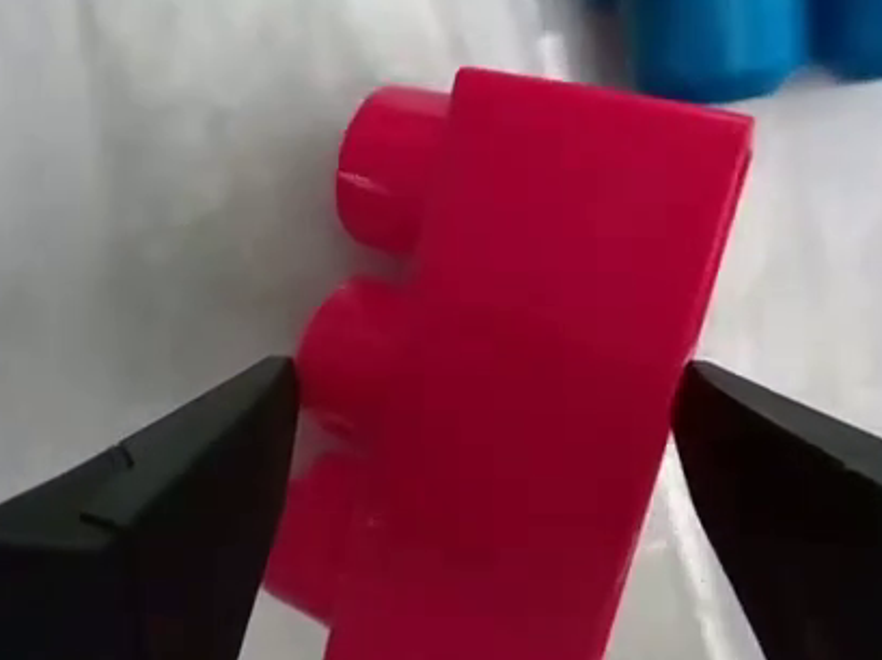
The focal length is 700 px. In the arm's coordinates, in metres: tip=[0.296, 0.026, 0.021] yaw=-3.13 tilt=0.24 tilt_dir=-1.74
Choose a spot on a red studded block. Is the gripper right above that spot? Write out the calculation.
Red studded block: pixel (512, 348)
Spot straight below the gripper: (486, 401)
Gap right in the image ≈ 0.002 m
Gap up in the image ≈ 0.011 m
Image right, in the arm's axes = (cos(yaw), sin(yaw)) = (cos(-3.13), sin(-3.13)) = (-1.000, -0.012)
Image up, in the arm's axes = (-sin(yaw), cos(yaw)) = (0.012, -1.000)
Move = gap right · image right + gap up · image up = 0.002 · (-1.000, -0.012) + 0.011 · (0.012, -1.000) = (-0.002, -0.011) m
New position = tip + move = (0.296, 0.026) + (-0.002, -0.011) = (0.294, 0.015) m
Distance to move = √((-0.002)² + (-0.011)²) = 0.011 m
Lined up (within 0.02 m)? 0.011 < 0.02, so yes
